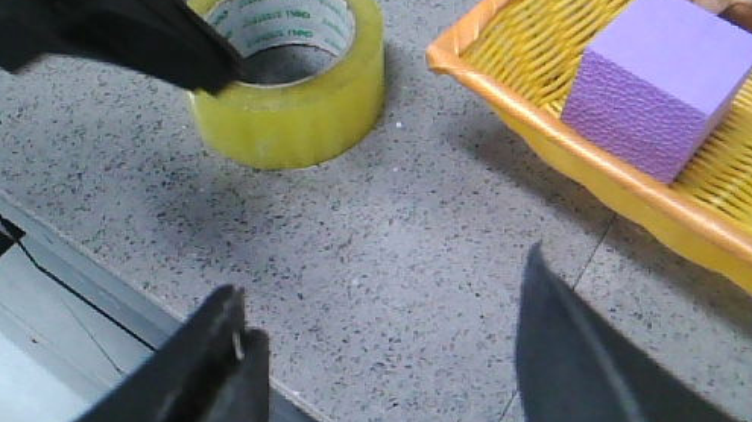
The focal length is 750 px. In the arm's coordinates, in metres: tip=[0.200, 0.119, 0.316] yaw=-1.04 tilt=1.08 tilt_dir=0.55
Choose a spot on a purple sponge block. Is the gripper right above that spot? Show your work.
Purple sponge block: pixel (658, 79)
Going straight down, the gripper lands: below the picture
Error right in the picture ≈ 0.113 m
Error up in the picture ≈ 0.175 m
Picture right, in the arm's axes = (cos(yaw), sin(yaw)) = (cos(-1.04), sin(-1.04)) = (0.506, -0.862)
Picture up, in the arm's axes = (-sin(yaw), cos(yaw)) = (0.862, 0.506)
Move = error right * picture right + error up * picture up = 0.113 * (0.506, -0.862) + 0.175 * (0.862, 0.506) = (0.208, -0.009) m
Goal = tip + move = (0.200, 0.119) + (0.208, -0.009) = (0.408, 0.110) m
Length of the move = sqrt(0.208^2 + (-0.009)^2) = 0.208 m
Lined up (within 0.02 m)? 0.208 >= 0.02, so no
